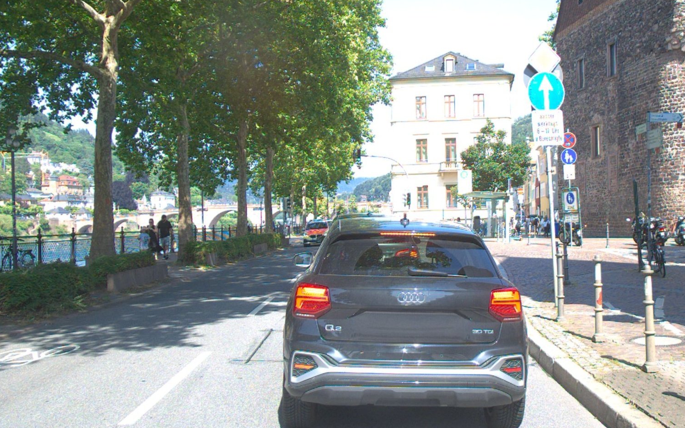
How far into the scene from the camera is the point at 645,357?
685cm

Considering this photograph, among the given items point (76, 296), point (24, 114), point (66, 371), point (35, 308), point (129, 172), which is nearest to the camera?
point (66, 371)

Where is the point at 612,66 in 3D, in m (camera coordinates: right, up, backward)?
(17.15, 8.89, -46.06)

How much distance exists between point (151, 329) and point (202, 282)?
9.16 meters

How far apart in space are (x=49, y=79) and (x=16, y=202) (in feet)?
19.4

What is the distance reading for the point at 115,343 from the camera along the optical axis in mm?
9815

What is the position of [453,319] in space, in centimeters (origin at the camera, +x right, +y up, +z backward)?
(76, -69, -503)

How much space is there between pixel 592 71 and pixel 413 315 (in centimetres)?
4740

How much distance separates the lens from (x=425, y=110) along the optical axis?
68.8 m

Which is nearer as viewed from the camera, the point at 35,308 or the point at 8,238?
the point at 35,308

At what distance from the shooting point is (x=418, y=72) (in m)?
69.7

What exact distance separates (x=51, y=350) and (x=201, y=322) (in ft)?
7.64

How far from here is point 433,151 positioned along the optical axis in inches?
2701

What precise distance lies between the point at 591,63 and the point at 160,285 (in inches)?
1486

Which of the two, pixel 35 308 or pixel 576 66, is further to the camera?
pixel 576 66

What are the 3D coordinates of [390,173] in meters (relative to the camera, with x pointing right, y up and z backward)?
(4.53, 3.65, -69.39)

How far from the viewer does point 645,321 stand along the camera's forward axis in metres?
8.97

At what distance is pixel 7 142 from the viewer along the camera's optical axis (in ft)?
73.5

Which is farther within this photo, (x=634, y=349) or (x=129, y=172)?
(x=129, y=172)

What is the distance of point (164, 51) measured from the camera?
21550 mm

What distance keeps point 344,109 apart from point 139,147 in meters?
10.7

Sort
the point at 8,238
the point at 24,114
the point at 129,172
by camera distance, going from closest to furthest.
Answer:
1. the point at 8,238
2. the point at 24,114
3. the point at 129,172

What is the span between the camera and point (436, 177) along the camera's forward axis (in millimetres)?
68526
